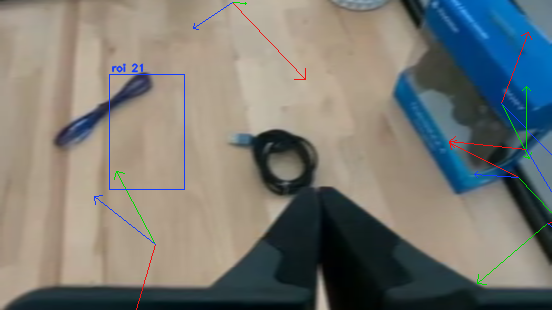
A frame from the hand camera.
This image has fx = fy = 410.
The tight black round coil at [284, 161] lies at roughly 51.9 centimeters from the camera.
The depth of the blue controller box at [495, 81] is 37.8 centimeters.
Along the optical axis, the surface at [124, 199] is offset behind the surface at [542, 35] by 10.0 centimeters.
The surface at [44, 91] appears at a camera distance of 56.6 centimeters.
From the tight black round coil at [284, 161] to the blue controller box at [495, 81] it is 25.4 centimeters.
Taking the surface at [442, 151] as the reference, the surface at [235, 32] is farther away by 13.1 centimeters.
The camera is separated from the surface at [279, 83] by 58.3 centimeters.
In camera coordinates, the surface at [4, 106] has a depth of 55.2 centimeters.
